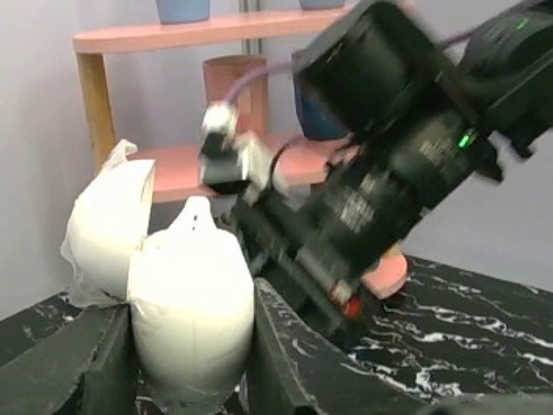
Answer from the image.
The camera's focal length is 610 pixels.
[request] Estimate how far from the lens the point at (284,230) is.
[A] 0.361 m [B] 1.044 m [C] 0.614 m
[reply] A
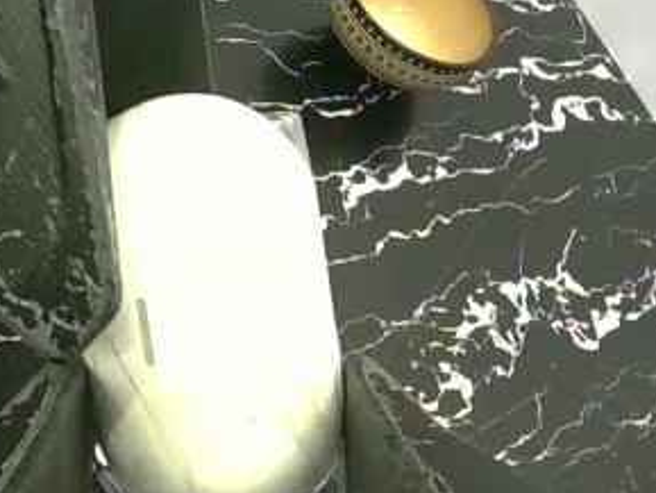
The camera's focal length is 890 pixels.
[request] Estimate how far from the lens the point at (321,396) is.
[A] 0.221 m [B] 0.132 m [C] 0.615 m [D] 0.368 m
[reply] B
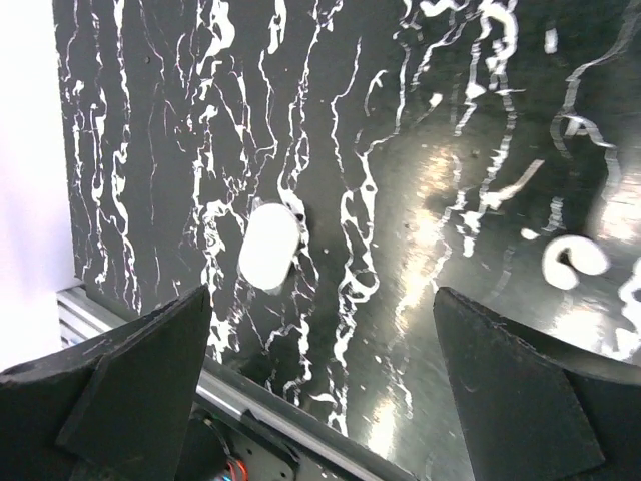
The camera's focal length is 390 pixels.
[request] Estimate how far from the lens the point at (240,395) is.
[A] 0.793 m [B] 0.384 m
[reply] B
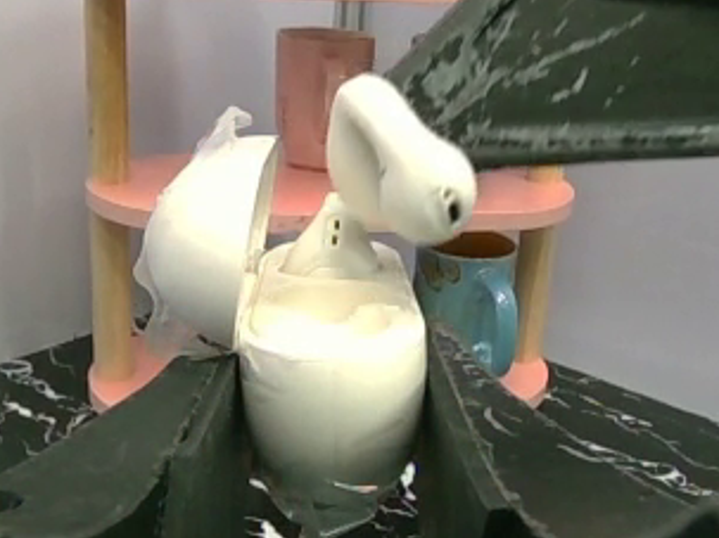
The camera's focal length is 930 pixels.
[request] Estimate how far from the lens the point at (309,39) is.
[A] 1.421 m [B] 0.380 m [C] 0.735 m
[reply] C
